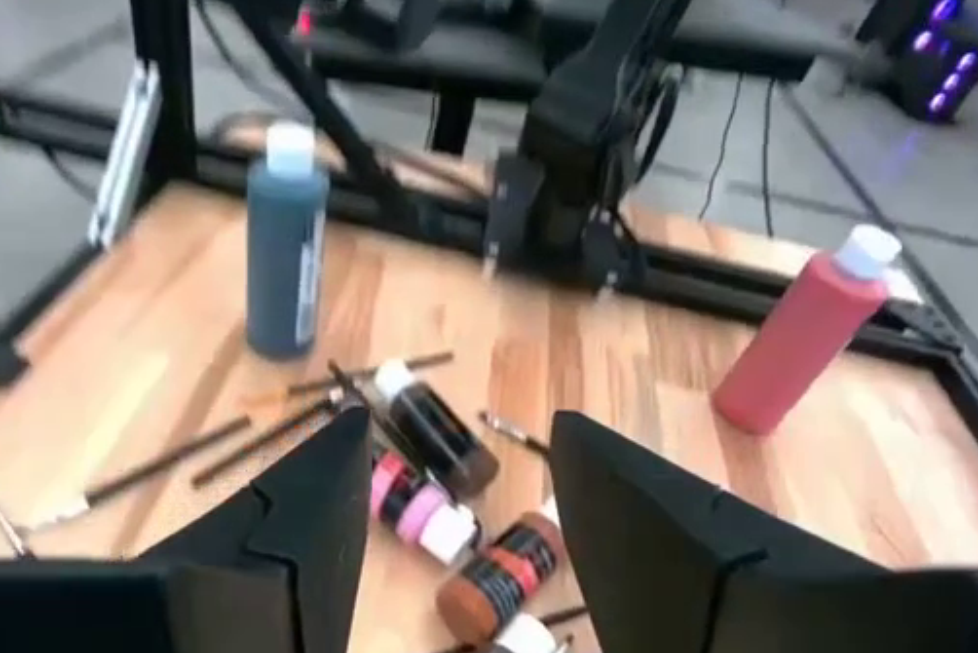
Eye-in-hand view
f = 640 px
Which sits closer to the frame's left border: the round white cap at (x=867, y=252) or the white-capped blue bottle at (x=289, y=180)?
Answer: the white-capped blue bottle
After rotating the picture a whole turn, is the pink bottle at (x=834, y=297) on the right or left of the white-capped blue bottle at (x=289, y=180)?
Answer: right
Viewed upside down, would the white-capped blue bottle at (x=289, y=180) look lower in the photo than the pink bottle at (x=834, y=297)?
Answer: yes
Does moving the round white cap at (x=867, y=252) to the image centre require increasing its x-coordinate?
Answer: no
